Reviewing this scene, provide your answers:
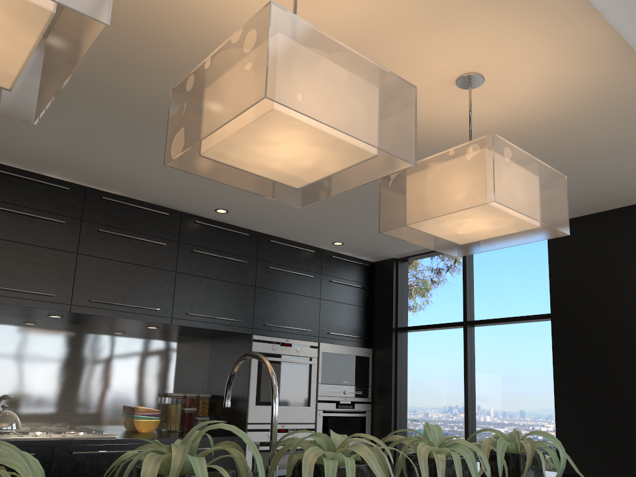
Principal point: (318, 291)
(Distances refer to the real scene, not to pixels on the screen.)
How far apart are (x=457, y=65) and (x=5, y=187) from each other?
281cm

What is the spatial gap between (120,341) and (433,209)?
3.26 metres

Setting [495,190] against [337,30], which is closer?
[495,190]

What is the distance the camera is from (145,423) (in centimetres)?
433

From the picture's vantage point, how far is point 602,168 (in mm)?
3205

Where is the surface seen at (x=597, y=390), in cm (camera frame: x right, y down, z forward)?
(191, 68, 374)

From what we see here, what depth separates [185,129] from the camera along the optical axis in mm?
1592

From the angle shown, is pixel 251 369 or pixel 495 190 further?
pixel 251 369

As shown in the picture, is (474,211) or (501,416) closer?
(474,211)

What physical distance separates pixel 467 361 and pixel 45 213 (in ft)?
11.2

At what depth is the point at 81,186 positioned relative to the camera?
12.4 ft

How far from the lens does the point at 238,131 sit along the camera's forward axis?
1.51 metres

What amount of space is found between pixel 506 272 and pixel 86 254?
323cm

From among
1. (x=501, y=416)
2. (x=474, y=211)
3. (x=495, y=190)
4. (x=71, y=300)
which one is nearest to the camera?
(x=495, y=190)

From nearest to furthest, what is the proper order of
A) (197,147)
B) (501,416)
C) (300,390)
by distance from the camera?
1. (197,147)
2. (501,416)
3. (300,390)

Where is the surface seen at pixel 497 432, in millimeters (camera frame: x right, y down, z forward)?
(584, 461, 1786)

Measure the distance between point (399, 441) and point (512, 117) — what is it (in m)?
1.86

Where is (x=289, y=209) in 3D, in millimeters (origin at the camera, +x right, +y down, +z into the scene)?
(-212, -611, 4117)

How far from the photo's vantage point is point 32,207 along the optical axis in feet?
11.6

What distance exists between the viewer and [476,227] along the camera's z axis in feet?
7.38

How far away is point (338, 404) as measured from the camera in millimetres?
5024

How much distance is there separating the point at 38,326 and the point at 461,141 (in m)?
3.27

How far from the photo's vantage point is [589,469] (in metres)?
3.71
